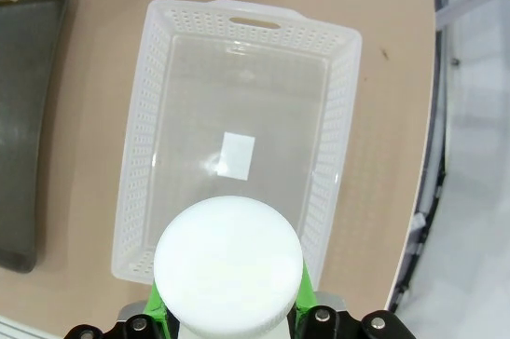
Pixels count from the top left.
To grasp the small white label, the gripper must open about 3.6 cm.
The image puts the small white label at a depth of 38.7 cm.
